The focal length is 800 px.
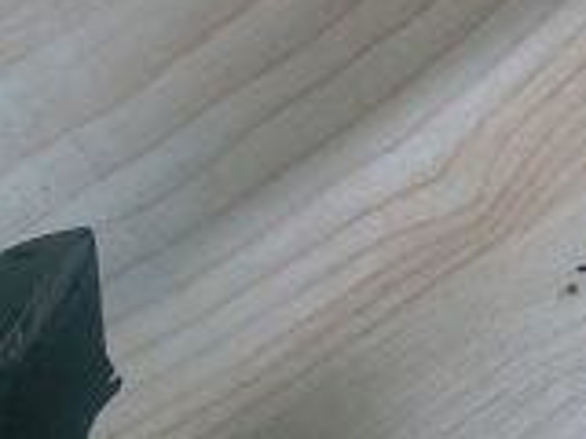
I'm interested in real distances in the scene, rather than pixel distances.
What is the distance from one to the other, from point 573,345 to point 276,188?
0.065 metres

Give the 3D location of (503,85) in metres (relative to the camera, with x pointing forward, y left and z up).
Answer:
(0.169, -0.044, 0.027)

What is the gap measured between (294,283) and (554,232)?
53 mm

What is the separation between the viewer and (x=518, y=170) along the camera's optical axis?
163 millimetres

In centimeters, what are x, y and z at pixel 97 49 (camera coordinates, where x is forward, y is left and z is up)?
(16.5, 3.9, 3.4)

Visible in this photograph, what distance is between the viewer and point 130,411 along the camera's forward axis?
5.55 inches

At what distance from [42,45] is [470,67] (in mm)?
87

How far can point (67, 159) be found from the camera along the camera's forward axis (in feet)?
0.513

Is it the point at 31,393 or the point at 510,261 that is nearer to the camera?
the point at 31,393

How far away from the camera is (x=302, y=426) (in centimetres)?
14.2

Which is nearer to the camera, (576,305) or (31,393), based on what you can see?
(31,393)

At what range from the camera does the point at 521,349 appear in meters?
0.150

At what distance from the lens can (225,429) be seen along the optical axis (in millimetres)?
141

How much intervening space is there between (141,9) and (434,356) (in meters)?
0.092

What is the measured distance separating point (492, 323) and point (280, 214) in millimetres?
46

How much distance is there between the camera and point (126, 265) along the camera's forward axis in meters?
0.150

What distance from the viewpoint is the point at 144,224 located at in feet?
0.502

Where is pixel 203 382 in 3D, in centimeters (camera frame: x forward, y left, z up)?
(14.4, 1.6, -3.0)

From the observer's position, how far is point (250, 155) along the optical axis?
15.9 cm
